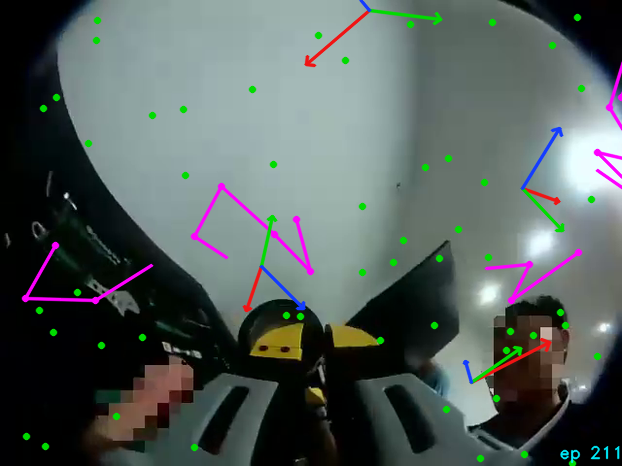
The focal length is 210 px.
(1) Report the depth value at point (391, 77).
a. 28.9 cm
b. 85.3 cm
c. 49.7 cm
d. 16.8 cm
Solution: b
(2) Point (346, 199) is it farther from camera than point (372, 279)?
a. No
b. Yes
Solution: a
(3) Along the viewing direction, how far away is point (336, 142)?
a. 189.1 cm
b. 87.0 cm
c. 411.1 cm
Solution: b
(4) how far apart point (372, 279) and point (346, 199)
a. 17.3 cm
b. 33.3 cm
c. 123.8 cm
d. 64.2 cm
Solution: c
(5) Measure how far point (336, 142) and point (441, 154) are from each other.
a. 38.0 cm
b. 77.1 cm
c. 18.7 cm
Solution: b
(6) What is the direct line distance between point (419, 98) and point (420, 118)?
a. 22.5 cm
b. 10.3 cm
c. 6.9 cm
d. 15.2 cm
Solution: d
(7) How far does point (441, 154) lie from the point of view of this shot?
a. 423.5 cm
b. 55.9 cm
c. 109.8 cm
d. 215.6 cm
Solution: c
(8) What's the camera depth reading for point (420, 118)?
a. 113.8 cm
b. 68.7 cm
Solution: a
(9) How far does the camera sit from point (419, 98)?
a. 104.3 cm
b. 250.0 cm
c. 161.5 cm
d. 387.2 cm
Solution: a
